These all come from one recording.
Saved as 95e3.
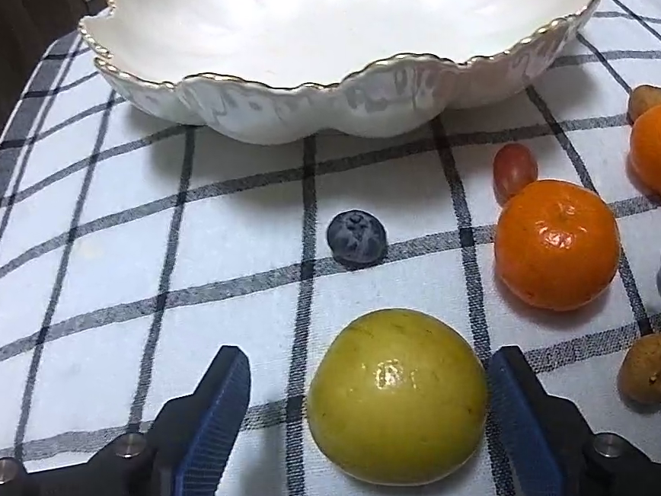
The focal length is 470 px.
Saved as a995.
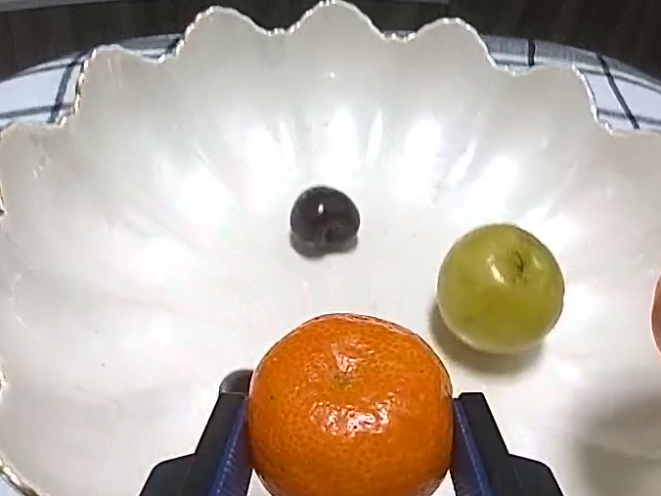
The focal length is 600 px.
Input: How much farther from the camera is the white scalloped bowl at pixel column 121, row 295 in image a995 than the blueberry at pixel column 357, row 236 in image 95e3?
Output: 51mm.
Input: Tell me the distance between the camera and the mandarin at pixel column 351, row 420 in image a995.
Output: Roughly 104mm.
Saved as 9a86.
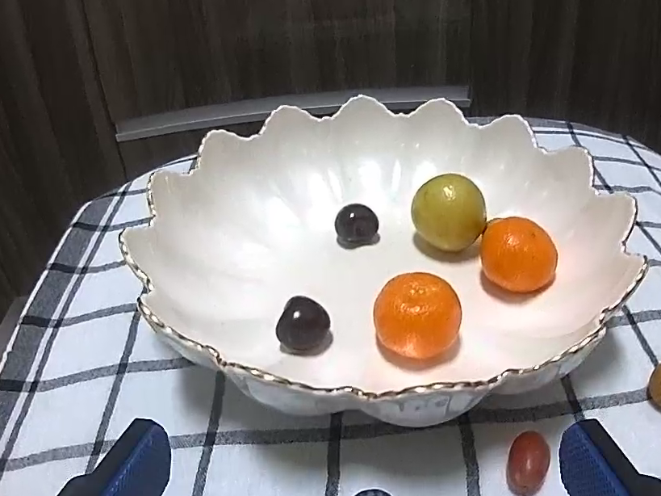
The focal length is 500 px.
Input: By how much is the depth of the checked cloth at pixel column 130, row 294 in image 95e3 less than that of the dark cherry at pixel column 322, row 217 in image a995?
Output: 69mm.
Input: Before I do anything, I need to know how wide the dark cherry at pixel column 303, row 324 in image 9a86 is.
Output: Roughly 28mm.
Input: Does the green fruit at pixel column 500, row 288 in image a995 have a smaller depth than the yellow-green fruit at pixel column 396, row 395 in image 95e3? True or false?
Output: False.
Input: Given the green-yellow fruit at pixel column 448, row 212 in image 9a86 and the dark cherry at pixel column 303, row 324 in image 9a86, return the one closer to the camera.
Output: The dark cherry.
